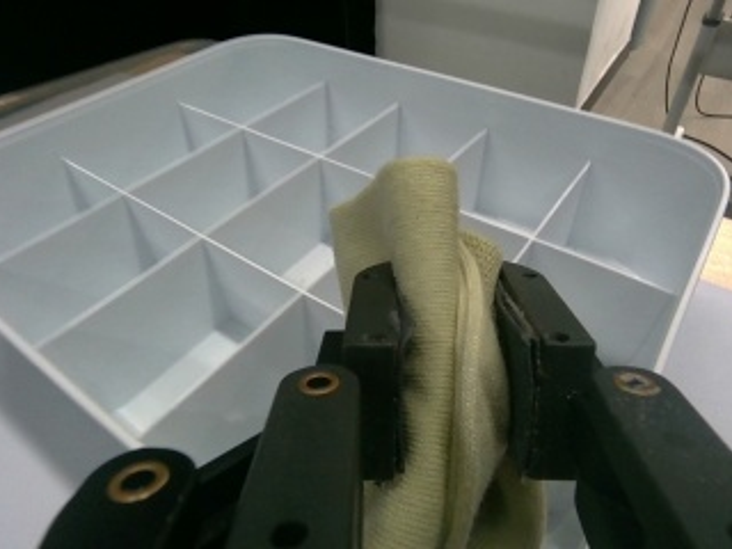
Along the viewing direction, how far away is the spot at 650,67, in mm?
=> roughly 1987 millimetres
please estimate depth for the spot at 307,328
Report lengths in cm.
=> roughly 20.7 centimetres
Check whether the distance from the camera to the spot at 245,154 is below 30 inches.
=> yes
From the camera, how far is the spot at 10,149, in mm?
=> roughly 265 millimetres
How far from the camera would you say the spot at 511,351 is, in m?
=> roughly 0.084 metres
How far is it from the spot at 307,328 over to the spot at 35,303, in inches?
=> roughly 5.3 inches
